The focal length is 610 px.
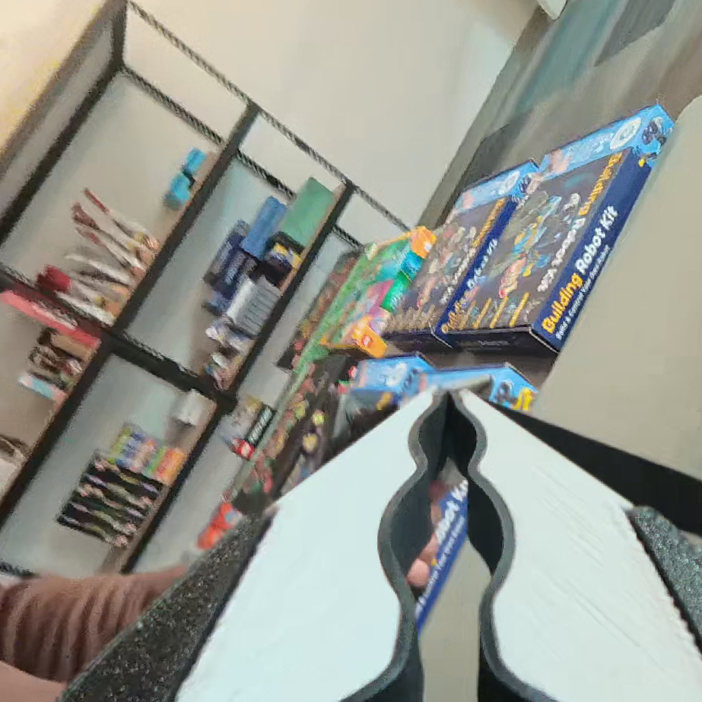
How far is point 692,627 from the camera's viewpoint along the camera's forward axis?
0.217 feet

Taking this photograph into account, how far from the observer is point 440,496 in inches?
25.57

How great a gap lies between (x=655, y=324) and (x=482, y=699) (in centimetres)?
56.8

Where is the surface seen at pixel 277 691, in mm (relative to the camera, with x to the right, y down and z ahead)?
(-8, 39, 65)

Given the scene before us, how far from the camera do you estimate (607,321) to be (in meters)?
0.634

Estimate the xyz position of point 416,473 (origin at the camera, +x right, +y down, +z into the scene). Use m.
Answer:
(0.012, 0.022, 0.103)

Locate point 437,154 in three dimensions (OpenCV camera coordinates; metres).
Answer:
(0.578, -1.166, 4.013)

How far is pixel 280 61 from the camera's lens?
12.183 ft

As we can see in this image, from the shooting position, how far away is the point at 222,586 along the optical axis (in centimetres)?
8.2

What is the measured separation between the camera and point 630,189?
732 millimetres

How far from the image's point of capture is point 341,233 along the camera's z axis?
3751 mm

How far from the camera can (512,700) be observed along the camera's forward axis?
0.062 meters

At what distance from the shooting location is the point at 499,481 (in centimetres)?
9.8
